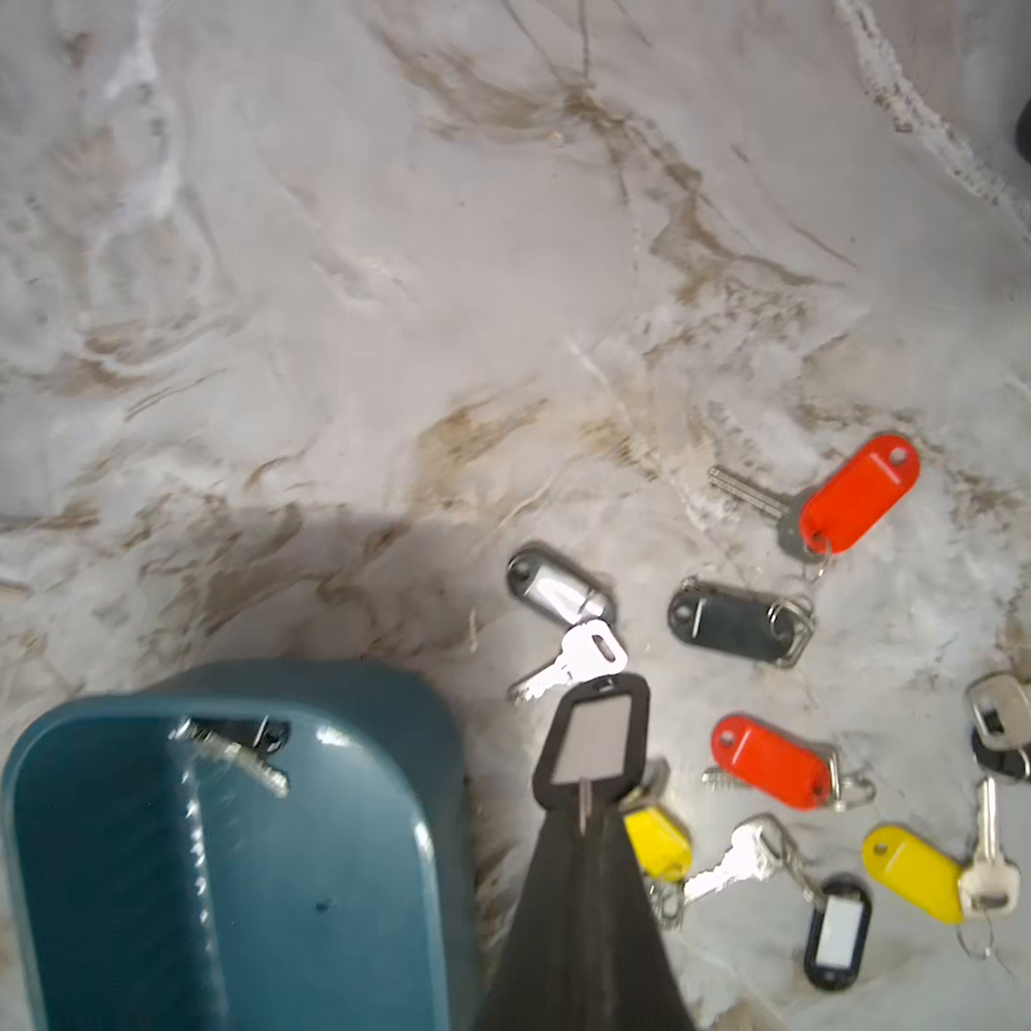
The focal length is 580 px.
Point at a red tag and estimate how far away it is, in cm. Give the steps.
Position in the image: (875, 478)
Edge pixels: (836, 472), (881, 516)
Apparent size = √((881 - 836)² + (516 - 472)²) = 63 px
Real size ≈ 2.2 cm
Distance from the camera = focal length × real size / apparent size = 580 × 2.2 / 63 = 20.3 cm
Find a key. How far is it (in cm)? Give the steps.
Position in the image: (990, 882)
Edge pixels: (989, 776), (989, 916)
Apparent size = 916 - 776 = 140 px
Real size ≈ 5.5 cm
Distance from the camera = focal length × real size / apparent size = 580 × 5.5 / 140 = 22.8 cm
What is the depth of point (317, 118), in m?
0.225
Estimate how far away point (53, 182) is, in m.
0.243
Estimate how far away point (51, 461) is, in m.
0.261
